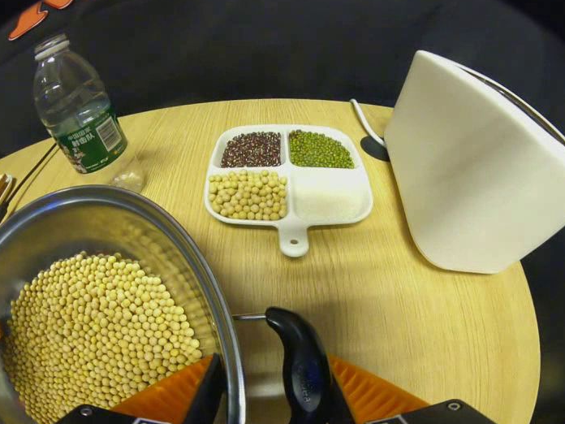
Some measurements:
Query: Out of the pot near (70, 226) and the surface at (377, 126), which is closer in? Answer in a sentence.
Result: The pot near (70, 226) is nearer.
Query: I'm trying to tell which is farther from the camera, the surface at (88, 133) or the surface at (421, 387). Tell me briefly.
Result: The surface at (88, 133).
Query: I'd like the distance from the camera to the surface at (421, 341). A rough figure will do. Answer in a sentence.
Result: It's about 16 cm away.
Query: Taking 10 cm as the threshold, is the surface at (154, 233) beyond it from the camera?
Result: Yes.
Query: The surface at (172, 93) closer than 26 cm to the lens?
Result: No.
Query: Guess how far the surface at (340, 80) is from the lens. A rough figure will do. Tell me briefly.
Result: 43 cm from the camera.
